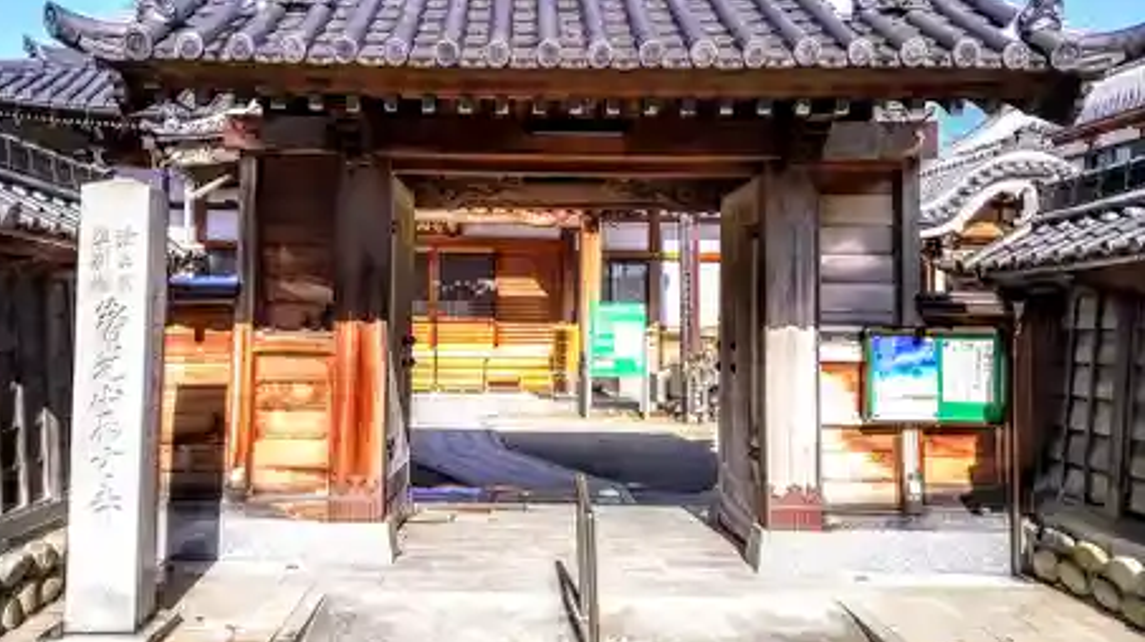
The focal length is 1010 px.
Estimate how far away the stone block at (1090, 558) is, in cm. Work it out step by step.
Endpoints: (1072, 547), (1107, 565)
True size ≈ 27.4 cm
Size in pixels = √((1107 - 1072)² + (565 - 547)²) = 39 px
Depth = focal length · true size / size in pixels = 1010 · 27.4 / 39 = 709.6 cm
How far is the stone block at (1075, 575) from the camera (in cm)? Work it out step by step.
Endpoints: (1057, 568), (1090, 590)
True size ≈ 28.9 cm
Size in pixels = √((1090 - 1057)² + (590 - 568)²) = 40 px
Depth = focal length · true size / size in pixels = 1010 · 28.9 / 40 = 729.7 cm
